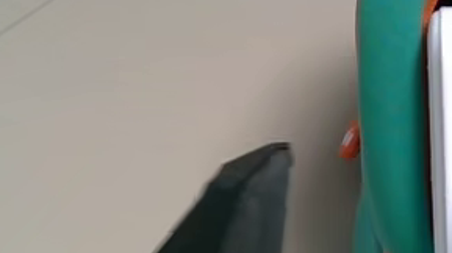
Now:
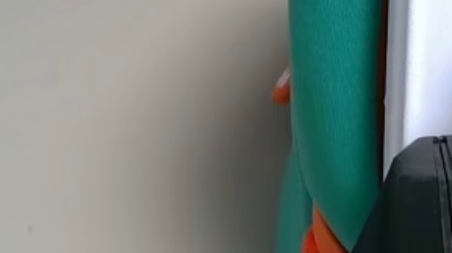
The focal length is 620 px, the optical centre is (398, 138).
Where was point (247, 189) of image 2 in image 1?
[325, 234]
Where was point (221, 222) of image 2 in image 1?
out of view
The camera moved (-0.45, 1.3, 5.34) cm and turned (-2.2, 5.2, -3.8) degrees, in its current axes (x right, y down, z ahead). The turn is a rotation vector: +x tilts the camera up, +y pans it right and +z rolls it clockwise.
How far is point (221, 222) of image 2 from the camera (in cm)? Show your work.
Match in image 1: out of view, so can't triangulate
Depth by eye ≈ 29.1 cm
